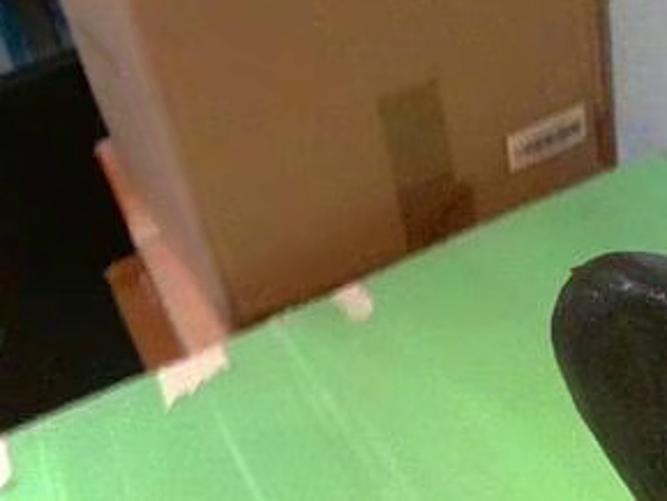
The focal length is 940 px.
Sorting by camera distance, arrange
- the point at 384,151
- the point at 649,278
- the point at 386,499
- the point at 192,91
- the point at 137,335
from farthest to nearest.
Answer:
1. the point at 137,335
2. the point at 384,151
3. the point at 192,91
4. the point at 386,499
5. the point at 649,278

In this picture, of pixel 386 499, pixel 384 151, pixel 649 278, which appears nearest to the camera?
pixel 649 278

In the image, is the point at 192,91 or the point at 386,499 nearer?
the point at 386,499

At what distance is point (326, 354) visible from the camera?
581 millimetres

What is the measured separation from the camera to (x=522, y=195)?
2.343 ft

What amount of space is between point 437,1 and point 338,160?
0.395 ft

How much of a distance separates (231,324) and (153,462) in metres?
0.143

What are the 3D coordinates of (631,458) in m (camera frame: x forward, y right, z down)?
(0.095, 0.028, 0.020)

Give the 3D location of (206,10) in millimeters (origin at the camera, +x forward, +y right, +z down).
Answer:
(542, -75, -141)

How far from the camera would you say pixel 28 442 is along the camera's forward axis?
22.30 inches

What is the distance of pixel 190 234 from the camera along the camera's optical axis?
648 millimetres

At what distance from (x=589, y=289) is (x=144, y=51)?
0.479 meters

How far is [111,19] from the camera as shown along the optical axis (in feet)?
1.857

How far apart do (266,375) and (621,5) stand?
0.347 m

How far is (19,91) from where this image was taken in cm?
92.2

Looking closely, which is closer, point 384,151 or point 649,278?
point 649,278

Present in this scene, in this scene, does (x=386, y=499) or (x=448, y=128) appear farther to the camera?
(x=448, y=128)

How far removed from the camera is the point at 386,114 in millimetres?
631

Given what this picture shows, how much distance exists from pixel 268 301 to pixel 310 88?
0.154 meters

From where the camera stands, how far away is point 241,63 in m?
0.567

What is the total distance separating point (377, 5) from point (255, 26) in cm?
8.2

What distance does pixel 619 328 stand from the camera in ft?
0.305

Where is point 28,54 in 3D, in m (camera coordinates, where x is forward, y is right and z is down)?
(0.953, -0.323, -0.208)
